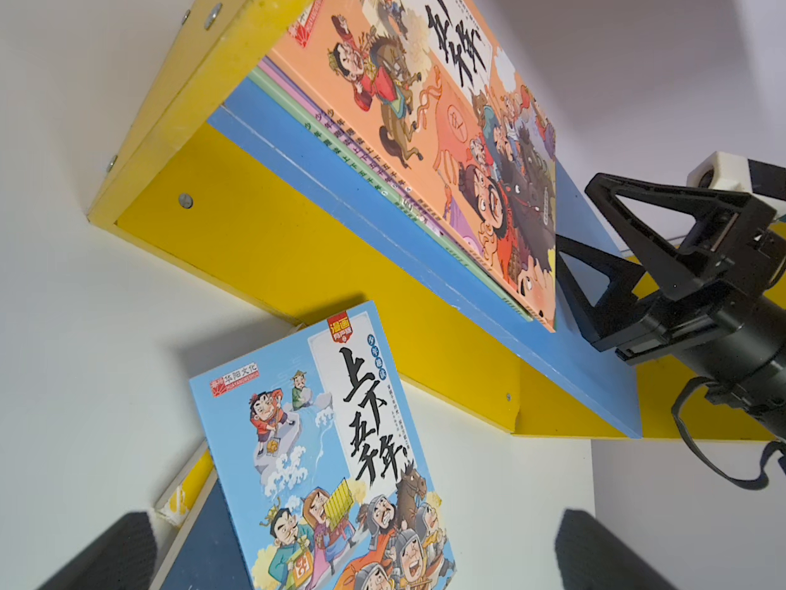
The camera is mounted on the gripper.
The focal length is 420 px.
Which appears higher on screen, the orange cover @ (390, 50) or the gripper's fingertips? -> the orange cover @ (390, 50)
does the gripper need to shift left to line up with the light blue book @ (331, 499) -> yes
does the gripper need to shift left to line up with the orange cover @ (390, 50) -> no
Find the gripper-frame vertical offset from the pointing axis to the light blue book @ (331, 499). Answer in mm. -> down 170 mm
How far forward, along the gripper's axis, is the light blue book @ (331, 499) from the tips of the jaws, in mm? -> 145 mm
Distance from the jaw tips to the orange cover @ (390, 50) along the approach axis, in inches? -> 6.4 in
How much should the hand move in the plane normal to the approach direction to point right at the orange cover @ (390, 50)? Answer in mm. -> right 18 mm, up 94 mm
